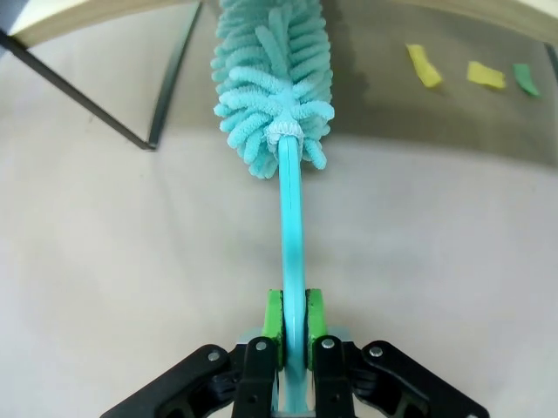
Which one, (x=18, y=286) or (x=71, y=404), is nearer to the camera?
(x=71, y=404)

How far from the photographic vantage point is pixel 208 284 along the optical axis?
226 mm

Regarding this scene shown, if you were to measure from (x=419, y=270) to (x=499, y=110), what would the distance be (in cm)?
16.0

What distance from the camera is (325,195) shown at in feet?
0.738

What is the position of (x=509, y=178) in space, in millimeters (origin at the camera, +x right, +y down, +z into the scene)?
(188, -30, 205)

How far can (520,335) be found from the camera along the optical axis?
0.183 meters

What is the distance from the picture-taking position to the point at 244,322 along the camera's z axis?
21.8cm

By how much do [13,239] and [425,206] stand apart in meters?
0.410

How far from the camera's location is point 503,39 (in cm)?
22.3

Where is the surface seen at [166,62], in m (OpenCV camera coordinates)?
(-0.108, -0.150, 0.269)

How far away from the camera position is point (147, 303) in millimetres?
231

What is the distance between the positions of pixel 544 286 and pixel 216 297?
10.46 inches

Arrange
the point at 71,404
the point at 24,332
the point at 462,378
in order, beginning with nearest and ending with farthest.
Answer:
the point at 462,378, the point at 71,404, the point at 24,332

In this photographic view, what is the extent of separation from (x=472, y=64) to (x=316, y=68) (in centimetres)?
18.3

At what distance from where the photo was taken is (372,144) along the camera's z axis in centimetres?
22.6

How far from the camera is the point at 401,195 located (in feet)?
0.711

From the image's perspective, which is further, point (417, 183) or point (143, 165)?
point (143, 165)
